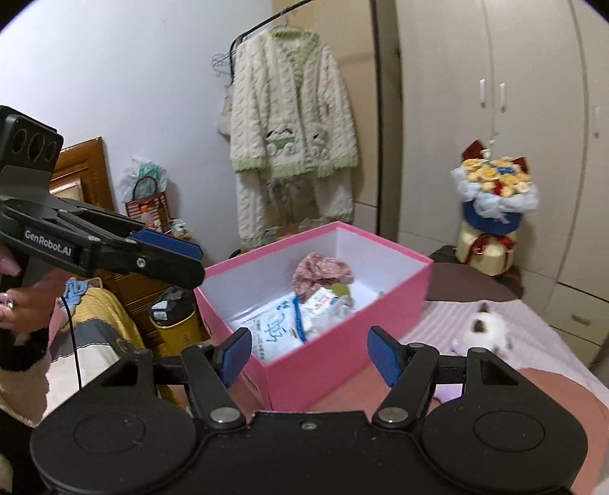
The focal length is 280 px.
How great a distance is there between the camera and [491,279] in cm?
55.8

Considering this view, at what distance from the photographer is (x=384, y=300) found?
32.4 centimetres

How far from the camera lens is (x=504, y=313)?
1.423ft

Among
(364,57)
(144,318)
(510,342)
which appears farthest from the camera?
(144,318)

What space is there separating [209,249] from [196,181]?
437 mm

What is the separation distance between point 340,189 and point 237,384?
3.794 ft

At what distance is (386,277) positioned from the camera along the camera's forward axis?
46.8 cm

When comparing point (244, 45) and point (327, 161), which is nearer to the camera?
point (244, 45)

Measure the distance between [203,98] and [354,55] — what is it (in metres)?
0.832

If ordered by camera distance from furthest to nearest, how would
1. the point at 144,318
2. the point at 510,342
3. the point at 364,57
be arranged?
the point at 144,318 → the point at 364,57 → the point at 510,342

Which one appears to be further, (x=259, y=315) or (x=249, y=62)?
(x=249, y=62)

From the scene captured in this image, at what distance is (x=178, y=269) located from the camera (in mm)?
143

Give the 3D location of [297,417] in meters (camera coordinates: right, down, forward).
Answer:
(-0.002, 0.033, 0.057)

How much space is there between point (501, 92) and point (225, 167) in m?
1.470

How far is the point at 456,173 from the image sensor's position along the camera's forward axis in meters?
0.684

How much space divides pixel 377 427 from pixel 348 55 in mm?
1436

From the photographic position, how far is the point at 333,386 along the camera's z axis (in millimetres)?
335

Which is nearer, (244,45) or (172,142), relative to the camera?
(244,45)

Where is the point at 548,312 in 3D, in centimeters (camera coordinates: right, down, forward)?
(93.2, 16.5, 79.9)

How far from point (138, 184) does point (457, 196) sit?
4.689 feet

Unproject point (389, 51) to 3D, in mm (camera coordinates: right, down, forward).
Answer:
(373, -1004, 988)

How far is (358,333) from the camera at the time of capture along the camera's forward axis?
31.5cm

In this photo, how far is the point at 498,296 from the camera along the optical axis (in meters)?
0.486
